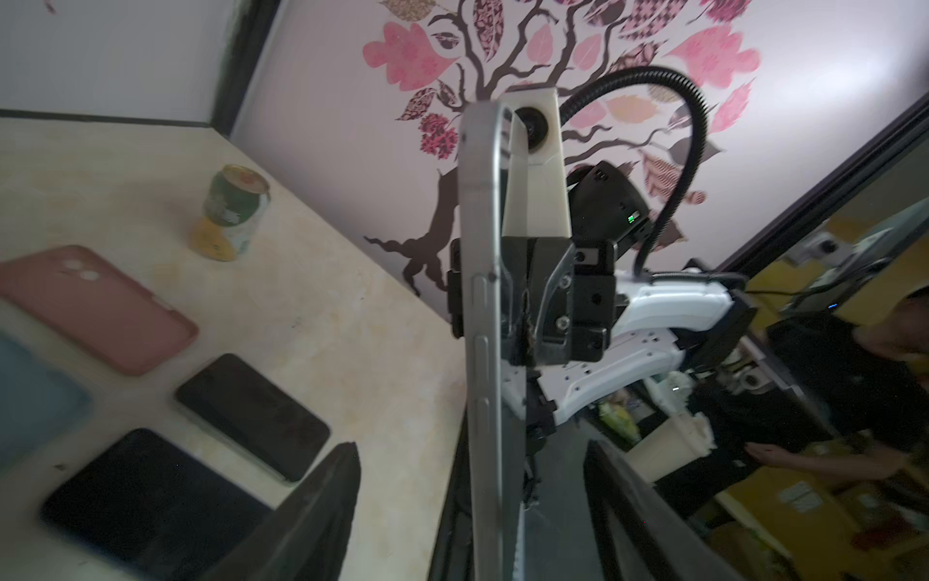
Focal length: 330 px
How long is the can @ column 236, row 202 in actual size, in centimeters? 12.4 cm
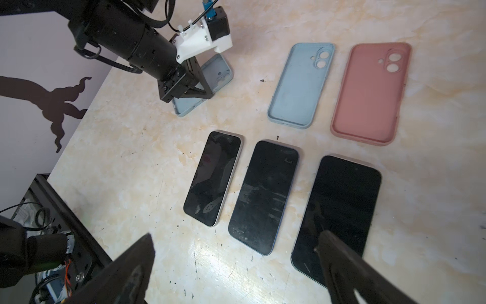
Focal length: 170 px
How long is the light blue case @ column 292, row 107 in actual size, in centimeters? 15.4 cm
